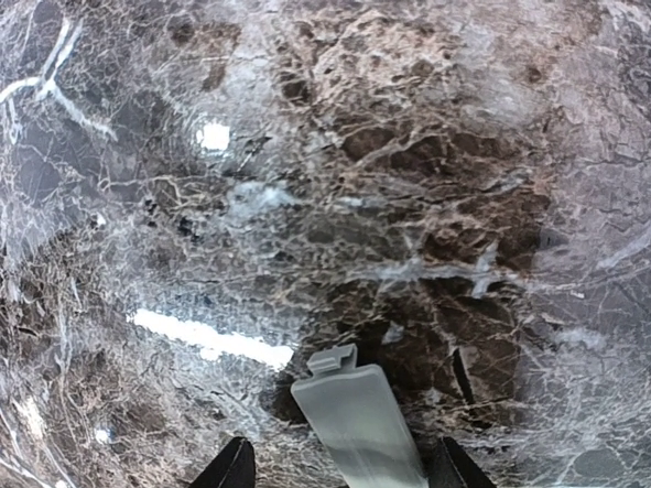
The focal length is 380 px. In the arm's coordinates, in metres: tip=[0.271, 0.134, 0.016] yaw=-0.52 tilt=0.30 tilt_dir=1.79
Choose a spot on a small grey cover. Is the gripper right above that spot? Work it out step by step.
Small grey cover: at (348, 404)
Going straight down, the gripper lands at: (343, 456)
Error right in the picture ≈ 0.002 m
Error up in the picture ≈ 0.018 m
Picture right, in the arm's axes = (cos(yaw), sin(yaw)) = (cos(-0.52), sin(-0.52)) = (0.868, -0.497)
Picture up, in the arm's axes = (-sin(yaw), cos(yaw)) = (0.497, 0.868)
Move = error right × picture right + error up × picture up = 0.002 × (0.868, -0.497) + 0.018 × (0.497, 0.868) = (0.011, 0.015) m
Target = tip + move = (0.271, 0.134) + (0.011, 0.015) = (0.282, 0.149) m
Length of the move = √(0.011² + 0.015²) = 0.019 m
Lined up (within 0.02 m)? 0.019 < 0.02, so yes
